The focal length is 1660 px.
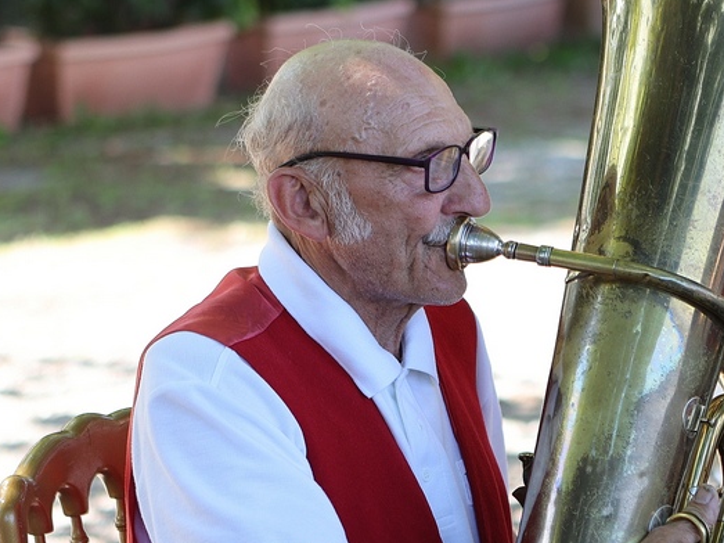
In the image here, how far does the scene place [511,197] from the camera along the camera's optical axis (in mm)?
6859

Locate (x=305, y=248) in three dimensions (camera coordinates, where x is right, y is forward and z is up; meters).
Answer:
(-0.06, 1.80, 0.02)

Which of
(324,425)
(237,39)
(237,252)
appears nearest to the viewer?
(324,425)

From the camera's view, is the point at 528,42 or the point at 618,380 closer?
the point at 618,380

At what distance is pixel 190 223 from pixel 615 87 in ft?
15.9

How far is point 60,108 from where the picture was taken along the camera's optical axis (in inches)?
345

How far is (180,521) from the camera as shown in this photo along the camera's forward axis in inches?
63.0

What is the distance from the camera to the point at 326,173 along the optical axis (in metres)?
1.76

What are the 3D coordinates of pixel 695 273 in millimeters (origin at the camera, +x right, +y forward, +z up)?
(362, 1792, -2)

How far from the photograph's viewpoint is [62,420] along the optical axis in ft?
15.0

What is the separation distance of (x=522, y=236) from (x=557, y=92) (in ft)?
10.8

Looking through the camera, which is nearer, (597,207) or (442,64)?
(597,207)

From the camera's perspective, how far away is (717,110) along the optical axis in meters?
1.84

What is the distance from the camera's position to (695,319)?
1.77 meters

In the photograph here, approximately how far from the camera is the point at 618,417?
172cm

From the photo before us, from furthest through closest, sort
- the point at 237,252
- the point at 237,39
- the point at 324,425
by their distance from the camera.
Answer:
the point at 237,39 → the point at 237,252 → the point at 324,425

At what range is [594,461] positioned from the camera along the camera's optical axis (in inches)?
67.4

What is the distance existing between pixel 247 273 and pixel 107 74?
7.22 m

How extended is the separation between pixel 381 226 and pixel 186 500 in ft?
1.19

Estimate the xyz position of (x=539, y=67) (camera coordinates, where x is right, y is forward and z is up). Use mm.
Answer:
(1070, 10067, 1231)

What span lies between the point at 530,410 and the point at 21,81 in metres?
4.80

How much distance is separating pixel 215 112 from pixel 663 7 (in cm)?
728
